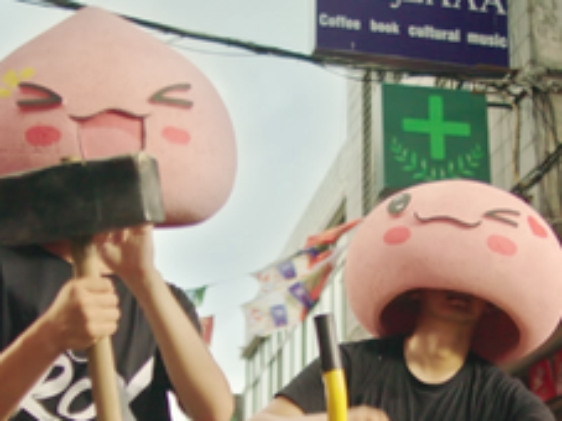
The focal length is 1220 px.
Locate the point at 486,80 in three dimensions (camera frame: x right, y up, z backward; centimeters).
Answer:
(186, 117, -1120)

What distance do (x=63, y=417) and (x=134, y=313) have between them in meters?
0.28

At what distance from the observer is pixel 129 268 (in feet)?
6.67

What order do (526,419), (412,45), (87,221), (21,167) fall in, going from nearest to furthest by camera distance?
(87,221) < (21,167) < (526,419) < (412,45)

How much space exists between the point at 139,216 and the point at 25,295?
22.9 inches

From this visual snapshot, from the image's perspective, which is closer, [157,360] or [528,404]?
[157,360]

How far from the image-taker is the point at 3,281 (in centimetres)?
231

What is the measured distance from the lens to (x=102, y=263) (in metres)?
2.03

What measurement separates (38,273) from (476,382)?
3.64 ft

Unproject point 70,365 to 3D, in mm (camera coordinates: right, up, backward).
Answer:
(-395, -290, -2279)

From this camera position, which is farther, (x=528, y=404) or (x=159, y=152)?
(x=528, y=404)

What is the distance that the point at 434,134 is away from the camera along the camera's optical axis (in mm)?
10698

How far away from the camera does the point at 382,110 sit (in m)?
10.6

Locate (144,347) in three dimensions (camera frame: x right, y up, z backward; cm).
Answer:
(-27, -27, -237)

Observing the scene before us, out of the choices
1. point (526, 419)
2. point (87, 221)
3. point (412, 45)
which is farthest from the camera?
point (412, 45)

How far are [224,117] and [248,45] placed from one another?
275 inches

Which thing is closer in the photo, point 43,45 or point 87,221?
point 87,221

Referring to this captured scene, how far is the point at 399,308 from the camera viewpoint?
3055 mm

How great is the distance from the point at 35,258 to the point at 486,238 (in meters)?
1.01

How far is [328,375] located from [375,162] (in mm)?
8612

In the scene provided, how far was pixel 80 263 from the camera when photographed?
1869mm

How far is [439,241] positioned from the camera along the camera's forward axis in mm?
2761

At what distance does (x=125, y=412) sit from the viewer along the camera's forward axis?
2.26m
